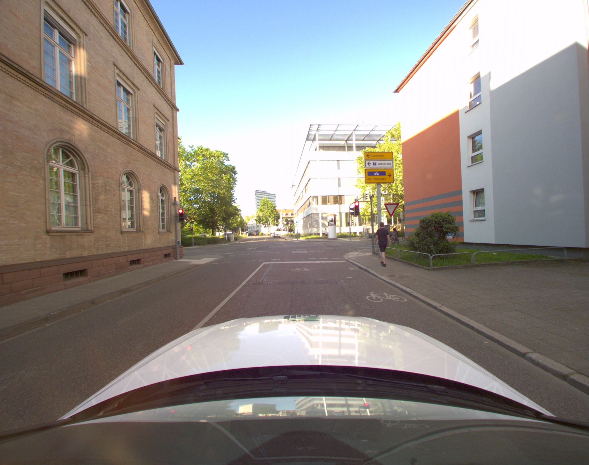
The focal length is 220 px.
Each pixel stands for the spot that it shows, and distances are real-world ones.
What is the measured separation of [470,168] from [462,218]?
8.35 ft

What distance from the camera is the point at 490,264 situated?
7.50 m

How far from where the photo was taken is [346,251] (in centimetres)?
1623

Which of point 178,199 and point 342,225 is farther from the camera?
point 342,225

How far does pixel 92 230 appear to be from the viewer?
787 cm

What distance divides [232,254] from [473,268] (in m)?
14.7

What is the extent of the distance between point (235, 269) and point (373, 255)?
7.29 m

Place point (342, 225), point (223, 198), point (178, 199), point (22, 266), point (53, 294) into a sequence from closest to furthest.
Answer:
point (22, 266), point (53, 294), point (178, 199), point (223, 198), point (342, 225)

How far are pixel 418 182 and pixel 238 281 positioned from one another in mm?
14051

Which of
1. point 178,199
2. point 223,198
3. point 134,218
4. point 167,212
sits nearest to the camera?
point 134,218

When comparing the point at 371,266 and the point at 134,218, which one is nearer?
the point at 371,266

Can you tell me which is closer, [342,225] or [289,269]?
[289,269]

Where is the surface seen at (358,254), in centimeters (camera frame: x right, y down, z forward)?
(368, 144, 1359)

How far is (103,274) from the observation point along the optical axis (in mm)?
8157

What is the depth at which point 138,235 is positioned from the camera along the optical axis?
1053 centimetres

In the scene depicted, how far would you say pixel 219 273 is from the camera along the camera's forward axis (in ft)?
29.4

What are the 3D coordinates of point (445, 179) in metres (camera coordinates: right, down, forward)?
(8.63, -3.02, 12.96)

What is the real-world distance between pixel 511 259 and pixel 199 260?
14.9 meters

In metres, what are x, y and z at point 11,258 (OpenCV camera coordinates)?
(-7.14, 0.68, 5.48)

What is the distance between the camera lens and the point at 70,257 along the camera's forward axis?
7017 mm

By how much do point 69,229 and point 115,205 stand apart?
2.07m

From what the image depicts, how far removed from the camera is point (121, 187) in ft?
31.2

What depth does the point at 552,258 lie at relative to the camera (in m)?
7.45
